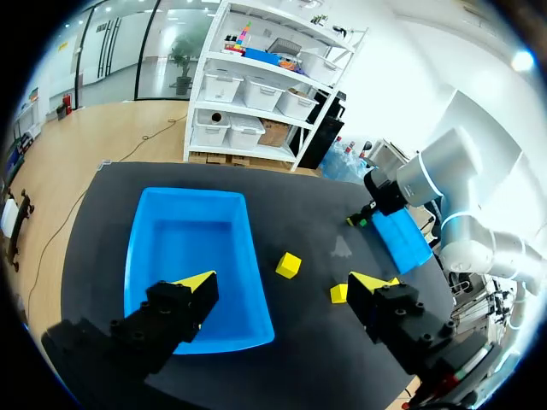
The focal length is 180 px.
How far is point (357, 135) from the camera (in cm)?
238.5
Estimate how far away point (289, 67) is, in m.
1.14
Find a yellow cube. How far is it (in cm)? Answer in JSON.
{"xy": [287, 268], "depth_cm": 28.4}
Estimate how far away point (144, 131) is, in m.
1.40
